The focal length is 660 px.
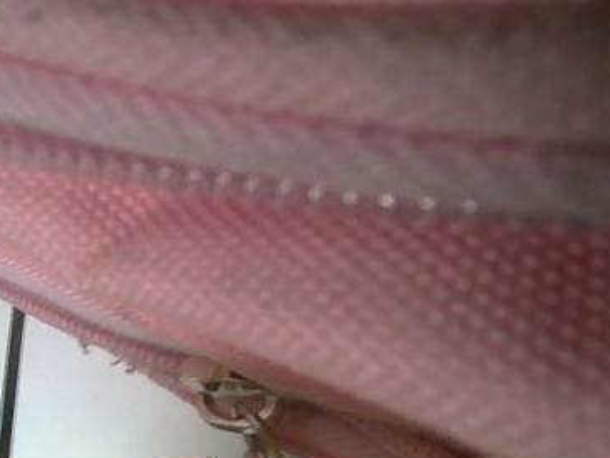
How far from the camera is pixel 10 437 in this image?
4.90 inches

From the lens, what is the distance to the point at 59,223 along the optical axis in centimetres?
6.8

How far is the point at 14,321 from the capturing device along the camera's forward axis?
0.129 meters

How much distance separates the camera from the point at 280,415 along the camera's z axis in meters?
0.089

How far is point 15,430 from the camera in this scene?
12.4 centimetres
